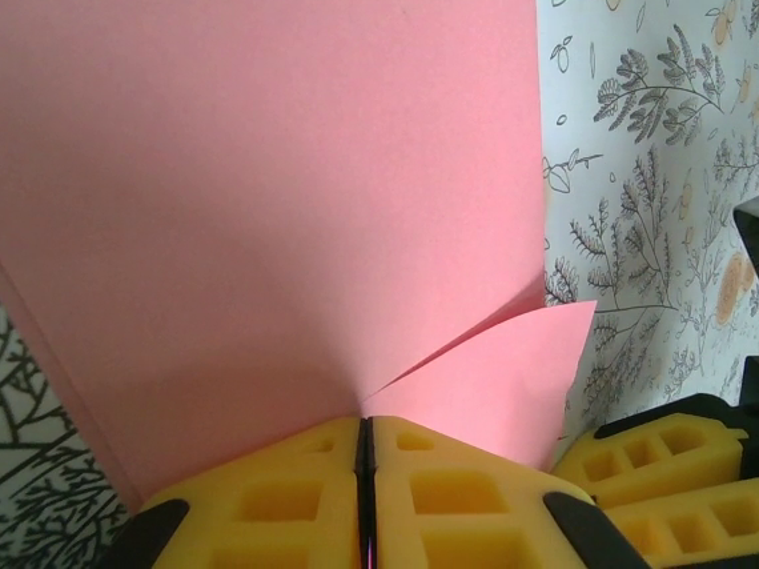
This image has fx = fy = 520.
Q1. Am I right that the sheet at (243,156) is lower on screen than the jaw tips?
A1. No

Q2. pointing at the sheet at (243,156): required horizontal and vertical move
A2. Left: 1.6 cm, then up: 5.3 cm

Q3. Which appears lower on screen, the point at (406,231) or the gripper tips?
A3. The gripper tips

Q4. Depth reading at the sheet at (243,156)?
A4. Approx. 6.9 cm

